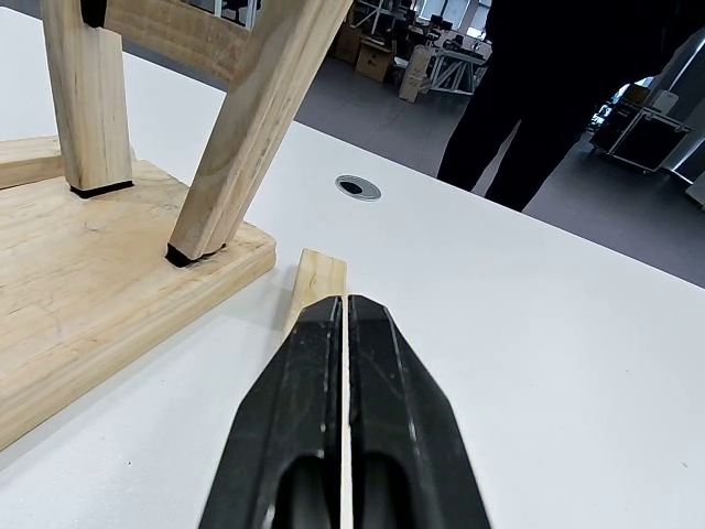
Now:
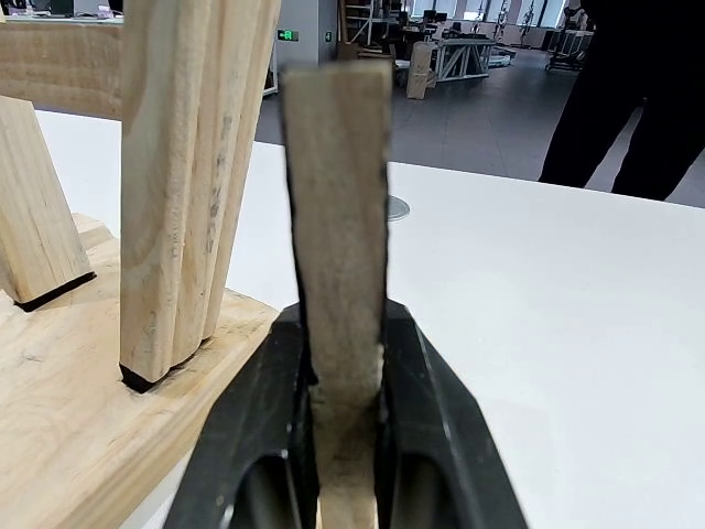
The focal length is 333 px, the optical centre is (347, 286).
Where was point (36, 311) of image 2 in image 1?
[90, 199]
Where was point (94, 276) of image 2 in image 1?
[132, 184]
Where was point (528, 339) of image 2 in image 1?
[438, 298]
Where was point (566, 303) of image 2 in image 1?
[471, 282]
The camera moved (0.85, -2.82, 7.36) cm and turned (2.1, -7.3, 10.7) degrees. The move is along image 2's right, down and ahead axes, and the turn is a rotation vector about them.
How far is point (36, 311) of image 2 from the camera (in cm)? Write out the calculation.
In image 1: (90, 199)
Lens distortion: small
With the camera's turn undone = (90, 199) rotated by (-2.1, 7.3, -10.7) degrees = (144, 260)
Disparity in x = 144 - 36 = 108 px
Pixels from centre = 144 - 347 = -203 px
Depth = (focal length * move right - pixels from centre * move ahead) / disparity = (333 * 0.85 - (-203) * 7.36) / 108 = (283.05 - (-1494.08)) / 108 = 1777.13 / 108 = 16.5 cm
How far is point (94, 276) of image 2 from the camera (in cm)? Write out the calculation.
In image 1: (132, 184)
Lens distortion: small
With the camera's turn undone = (132, 184) rotated by (-2.1, 7.3, -10.7) degrees = (177, 238)
Disparity in x = 177 - 94 = 83 px
Pixels from centre = 177 - 347 = -170 px
Depth = (focal length * move right - pixels from centre * move ahead) / disparity = (333 * 0.85 - (-170) * 7.36) / 83 = (283.05 - (-1251.2)) / 83 = 1534.25 / 83 = 18.5 cm
